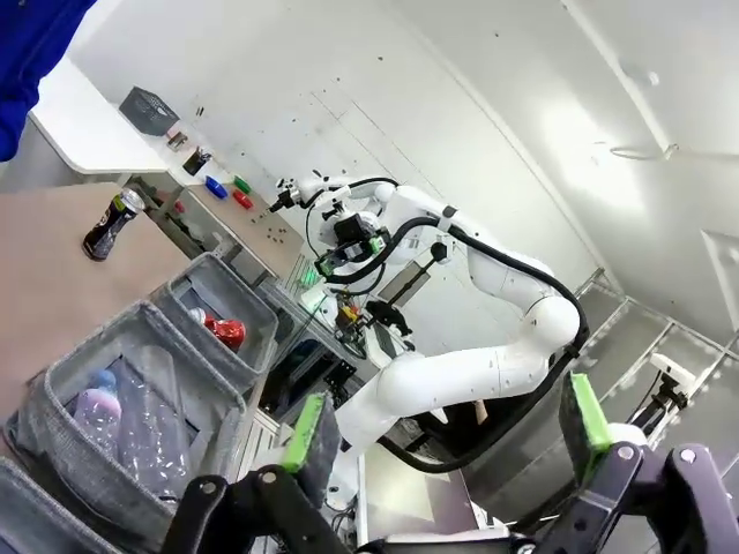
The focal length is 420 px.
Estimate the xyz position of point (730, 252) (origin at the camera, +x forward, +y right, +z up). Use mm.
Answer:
(1875, 2214, 191)

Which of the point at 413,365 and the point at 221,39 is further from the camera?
the point at 221,39

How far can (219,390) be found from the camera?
1.880 feet

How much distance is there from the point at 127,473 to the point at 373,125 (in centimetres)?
307.3

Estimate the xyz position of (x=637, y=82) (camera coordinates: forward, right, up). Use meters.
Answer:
(1.820, 1.510, 1.131)

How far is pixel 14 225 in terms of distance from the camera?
484 mm

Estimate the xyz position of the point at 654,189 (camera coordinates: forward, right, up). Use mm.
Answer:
(2258, 1866, 613)

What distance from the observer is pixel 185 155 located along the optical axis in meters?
1.840

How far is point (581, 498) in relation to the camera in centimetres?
7.3

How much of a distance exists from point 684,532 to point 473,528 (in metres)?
1.160

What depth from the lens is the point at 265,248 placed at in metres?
1.900

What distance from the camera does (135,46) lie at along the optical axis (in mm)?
2040

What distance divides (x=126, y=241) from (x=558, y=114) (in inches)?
110.74

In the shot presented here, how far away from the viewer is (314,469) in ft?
0.367

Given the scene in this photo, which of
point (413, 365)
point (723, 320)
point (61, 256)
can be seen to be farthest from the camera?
point (723, 320)

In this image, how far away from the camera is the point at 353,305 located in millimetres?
2517

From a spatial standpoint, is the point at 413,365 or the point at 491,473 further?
the point at 491,473

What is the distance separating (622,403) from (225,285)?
2.731m

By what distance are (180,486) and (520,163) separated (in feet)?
10.840

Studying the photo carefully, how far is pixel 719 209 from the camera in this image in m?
1.802

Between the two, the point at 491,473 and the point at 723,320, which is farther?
the point at 491,473

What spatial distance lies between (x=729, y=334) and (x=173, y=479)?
3418mm

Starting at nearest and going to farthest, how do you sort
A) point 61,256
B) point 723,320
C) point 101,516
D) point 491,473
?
1. point 101,516
2. point 61,256
3. point 723,320
4. point 491,473
